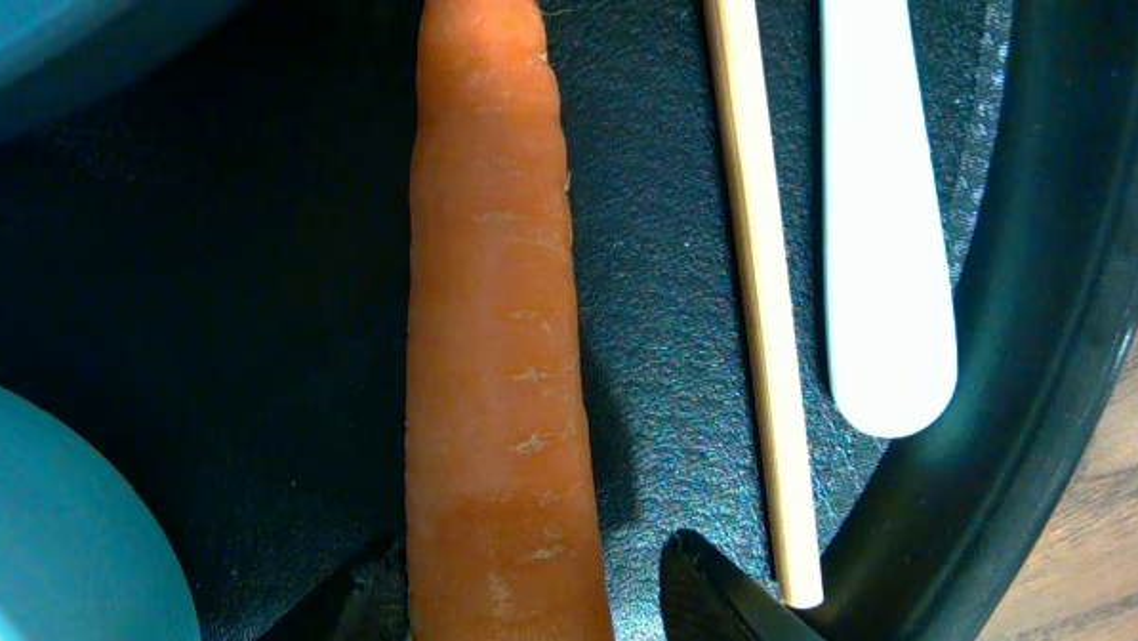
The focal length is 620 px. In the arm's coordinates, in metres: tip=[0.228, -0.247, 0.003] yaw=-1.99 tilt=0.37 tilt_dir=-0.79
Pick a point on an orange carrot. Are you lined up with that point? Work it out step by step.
Orange carrot: at (508, 601)
Spot straight below the gripper: (530, 562)
Offset right in the image ~ -0.006 m
Offset up in the image ~ 0.005 m (measured parallel to the ground, though from here the point appears below the landing spot)
Image right, in the arm's axes = (cos(yaw), sin(yaw)) = (cos(-1.99), sin(-1.99)) = (-0.407, -0.913)
Image up, in the arm's axes = (-sin(yaw), cos(yaw)) = (0.913, -0.407)
Move = offset right * image right + offset up * image up = -0.006 * (-0.407, -0.913) + 0.005 * (0.913, -0.407) = (0.007, 0.003) m
Target = tip + move = (0.228, -0.247) + (0.007, 0.003) = (0.235, -0.244) m
Length of the move = sqrt(0.007**2 + 0.003**2) = 0.008 m
Lined up (within 0.02 m)? 0.008 < 0.02, so yes
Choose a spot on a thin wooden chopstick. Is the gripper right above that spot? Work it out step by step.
Thin wooden chopstick: at (732, 29)
Spot straight below the gripper: (530, 562)
Offset right in the image ~ 0.030 m
Offset up in the image ~ 0.082 m
Image right, in the arm's axes = (cos(yaw), sin(yaw)) = (cos(-1.99), sin(-1.99)) = (-0.407, -0.913)
Image up, in the arm's axes = (-sin(yaw), cos(yaw)) = (0.913, -0.407)
Move = offset right * image right + offset up * image up = 0.030 * (-0.407, -0.913) + 0.082 * (0.913, -0.407) = (0.063, -0.061) m
Target = tip + move = (0.228, -0.247) + (0.063, -0.061) = (0.291, -0.308) m
Length of the move = sqrt(0.063**2 + (-0.061)**2) = 0.088 m
Lined up (within 0.02 m)? 0.088 >= 0.02, so no
